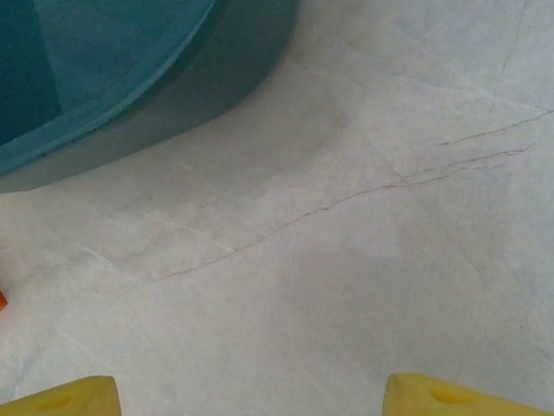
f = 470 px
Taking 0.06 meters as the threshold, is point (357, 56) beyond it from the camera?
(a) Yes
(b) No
a
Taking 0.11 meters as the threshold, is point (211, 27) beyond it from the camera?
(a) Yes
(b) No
b
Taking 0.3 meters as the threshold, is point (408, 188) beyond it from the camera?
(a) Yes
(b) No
b
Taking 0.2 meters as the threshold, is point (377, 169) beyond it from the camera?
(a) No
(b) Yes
a
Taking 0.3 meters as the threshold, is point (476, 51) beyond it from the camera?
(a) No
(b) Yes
a
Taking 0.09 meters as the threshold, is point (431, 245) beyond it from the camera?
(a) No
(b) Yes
b
